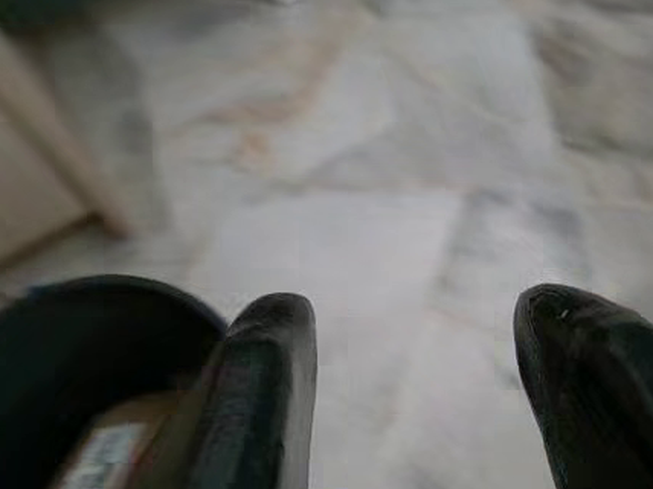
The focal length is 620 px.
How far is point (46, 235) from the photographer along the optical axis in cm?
81.7

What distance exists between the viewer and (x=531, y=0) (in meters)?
1.003

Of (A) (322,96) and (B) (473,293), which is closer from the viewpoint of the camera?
(B) (473,293)

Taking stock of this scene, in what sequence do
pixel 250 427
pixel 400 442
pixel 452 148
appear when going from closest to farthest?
pixel 250 427, pixel 400 442, pixel 452 148

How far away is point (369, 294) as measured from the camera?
2.736ft

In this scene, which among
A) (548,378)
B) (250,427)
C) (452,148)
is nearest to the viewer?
(250,427)

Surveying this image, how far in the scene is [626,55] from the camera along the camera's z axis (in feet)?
3.126

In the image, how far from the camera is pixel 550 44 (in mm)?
968

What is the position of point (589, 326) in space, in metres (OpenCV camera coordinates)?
(0.032, 0.010, 0.073)

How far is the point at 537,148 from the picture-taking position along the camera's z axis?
2.966ft

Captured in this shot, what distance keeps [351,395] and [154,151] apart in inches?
18.24

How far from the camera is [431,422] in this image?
75.4 cm

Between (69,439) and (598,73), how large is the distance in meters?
0.882

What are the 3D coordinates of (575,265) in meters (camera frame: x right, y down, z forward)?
(0.342, 0.030, 0.840)

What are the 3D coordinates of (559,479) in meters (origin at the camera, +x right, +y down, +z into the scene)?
(0.033, 0.033, 0.085)

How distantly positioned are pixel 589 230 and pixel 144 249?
2.050ft

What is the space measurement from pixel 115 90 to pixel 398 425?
0.658 meters

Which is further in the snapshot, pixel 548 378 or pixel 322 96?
pixel 322 96

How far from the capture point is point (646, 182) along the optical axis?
87.9 cm

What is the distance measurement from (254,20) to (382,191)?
36.6cm

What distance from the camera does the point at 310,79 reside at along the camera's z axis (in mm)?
969

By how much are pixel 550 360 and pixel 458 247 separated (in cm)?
78.7
